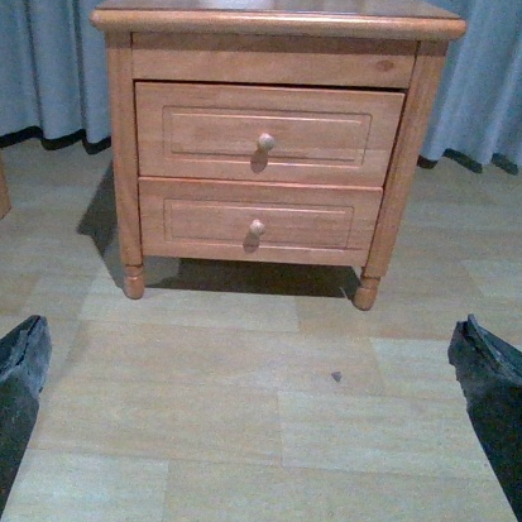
Query: The top drawer at <219, 57> width?
A) 5.8 cm
B) 12.1 cm
Result: A
Query: For the log: distance between the nightstand at <269, 114> and the top drawer at <219, 57>?
A) 16.4 cm
B) 10.6 cm
Result: B
Query: distance from camera to the top drawer at <219, 57>?
A) 111.8 cm
B) 65.7 cm
C) 38.6 cm
Result: B
